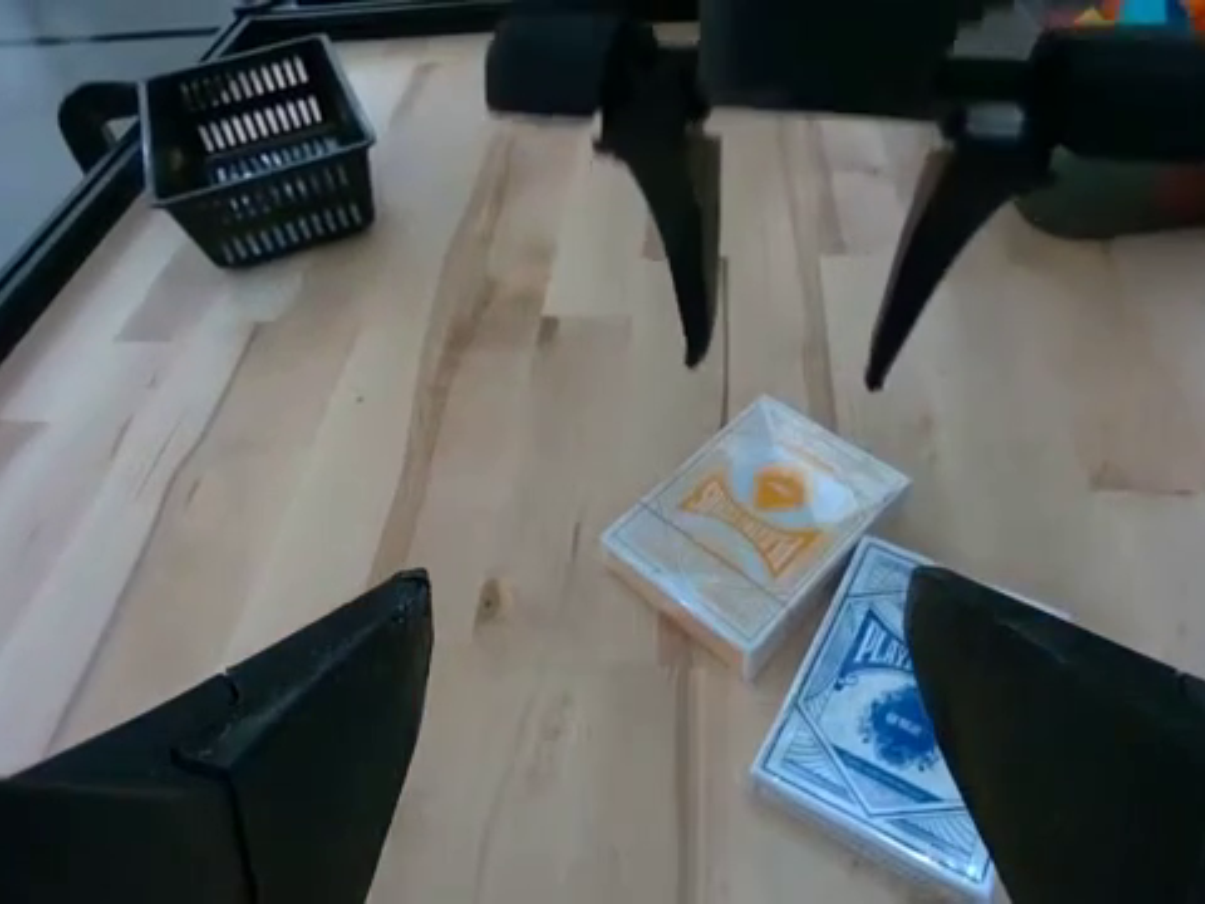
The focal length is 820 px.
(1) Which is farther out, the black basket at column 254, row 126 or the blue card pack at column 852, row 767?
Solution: the black basket
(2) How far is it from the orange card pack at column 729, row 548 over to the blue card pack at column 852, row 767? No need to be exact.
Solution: 78 mm
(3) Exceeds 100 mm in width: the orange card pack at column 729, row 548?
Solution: no
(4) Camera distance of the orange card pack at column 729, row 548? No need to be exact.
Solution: 273 mm
